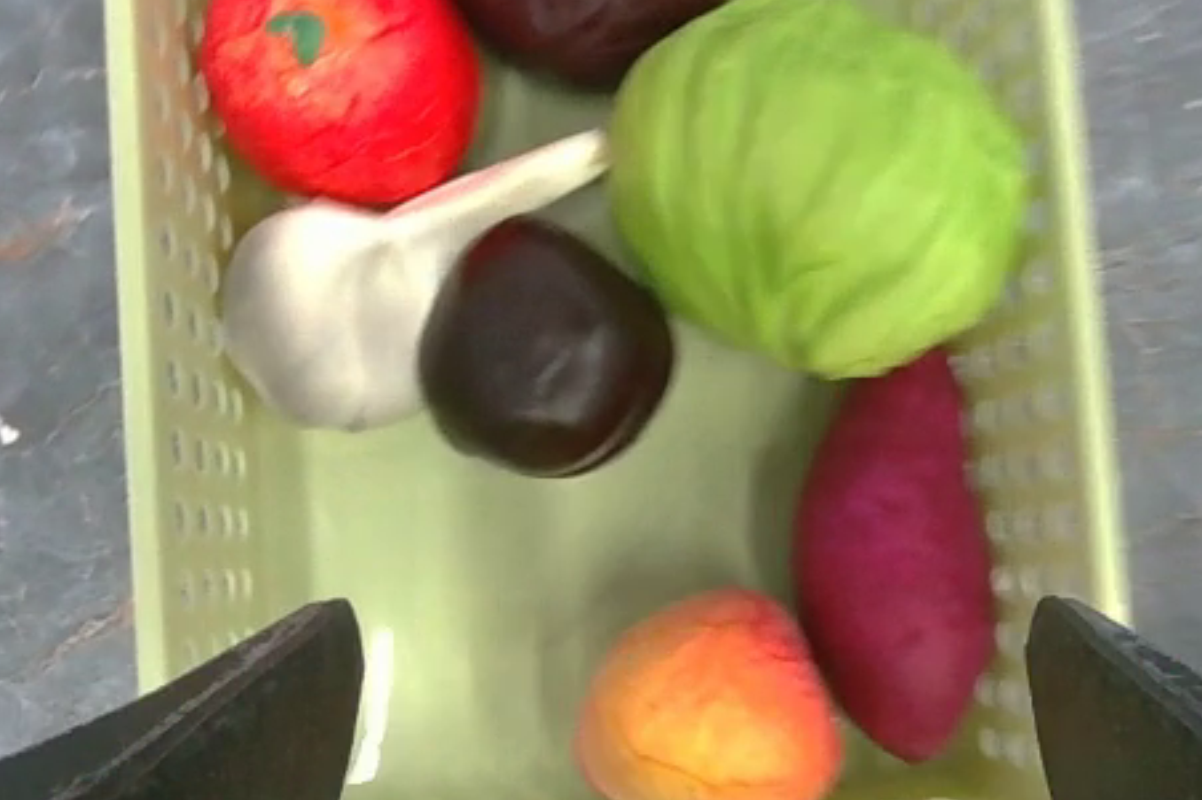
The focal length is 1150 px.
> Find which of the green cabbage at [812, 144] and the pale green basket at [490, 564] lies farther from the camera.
It's the pale green basket.
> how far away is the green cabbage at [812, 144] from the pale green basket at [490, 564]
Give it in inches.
5.7 in or so.
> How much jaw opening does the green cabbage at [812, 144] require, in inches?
Best guess: 3.8 in.
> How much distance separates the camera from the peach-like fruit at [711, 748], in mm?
Its depth is about 263 mm.
